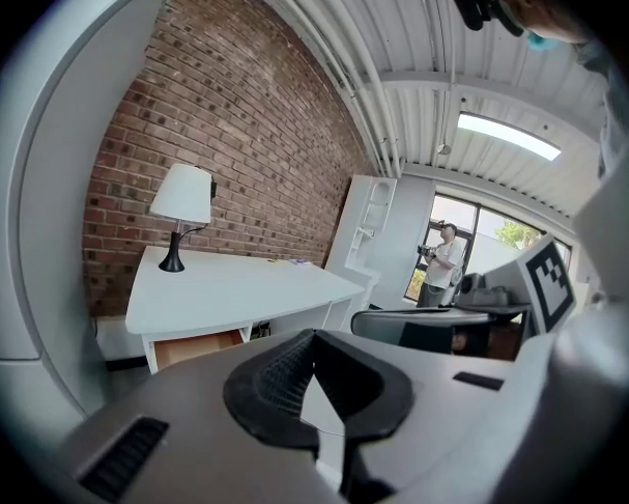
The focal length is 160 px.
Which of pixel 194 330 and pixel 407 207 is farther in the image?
pixel 407 207

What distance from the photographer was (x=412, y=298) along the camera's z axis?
2.71m

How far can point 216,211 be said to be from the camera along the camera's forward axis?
31.01 inches

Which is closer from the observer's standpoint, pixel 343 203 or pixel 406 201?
pixel 343 203

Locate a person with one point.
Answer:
(435, 261)

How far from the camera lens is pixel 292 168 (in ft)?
3.73

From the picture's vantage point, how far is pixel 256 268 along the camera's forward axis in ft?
2.72

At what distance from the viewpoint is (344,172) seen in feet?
5.84

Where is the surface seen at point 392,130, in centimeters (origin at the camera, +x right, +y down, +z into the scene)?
(94.5, -146.7, 147.6)

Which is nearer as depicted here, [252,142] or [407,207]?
[252,142]

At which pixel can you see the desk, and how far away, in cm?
[229, 289], 49.5 cm

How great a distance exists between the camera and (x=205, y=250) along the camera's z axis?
0.80 metres

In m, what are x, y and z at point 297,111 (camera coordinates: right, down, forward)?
(-0.124, -1.091, 0.954)

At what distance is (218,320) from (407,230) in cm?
303.9

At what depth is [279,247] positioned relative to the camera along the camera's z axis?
4.307ft

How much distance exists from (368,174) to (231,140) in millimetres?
2304

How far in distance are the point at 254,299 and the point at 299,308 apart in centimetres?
16.5

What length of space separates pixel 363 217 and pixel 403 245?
1.36 m

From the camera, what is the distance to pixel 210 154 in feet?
2.12
